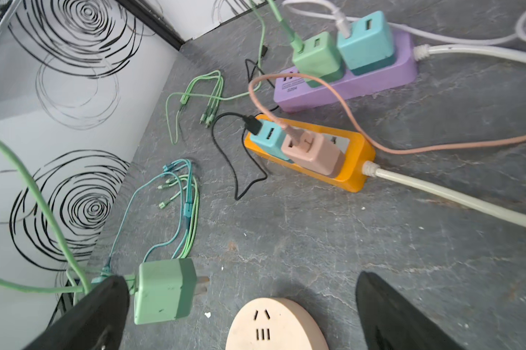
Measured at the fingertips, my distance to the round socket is 16.8 cm.
